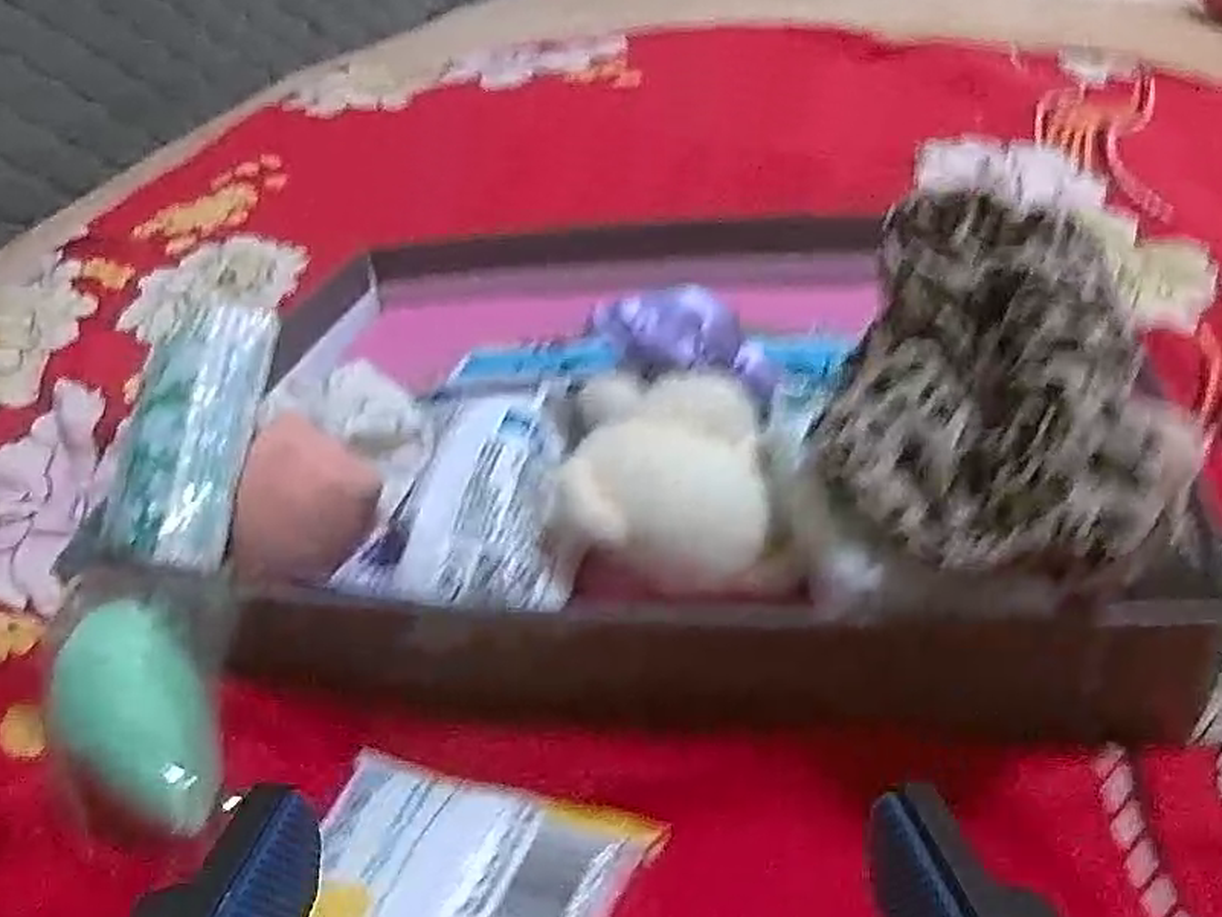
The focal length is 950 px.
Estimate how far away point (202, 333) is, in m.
0.23
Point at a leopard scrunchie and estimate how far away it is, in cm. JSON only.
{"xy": [986, 427], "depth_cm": 17.5}
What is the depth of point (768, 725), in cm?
20.1
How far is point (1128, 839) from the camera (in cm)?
16.6
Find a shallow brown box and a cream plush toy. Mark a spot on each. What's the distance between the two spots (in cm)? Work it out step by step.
Shallow brown box: pixel (1122, 669), depth ~ 17.0 cm
Cream plush toy: pixel (664, 482), depth ~ 21.2 cm
Difference in the image plane ~ 10.0 cm
Depth difference = 21.2 - 17.0 = 4.2 cm
Straight-line distance = sqrt(difference in the image plane**2 + depth difference**2) = sqrt(10.0**2 + 4.2**2) = 10.8 cm
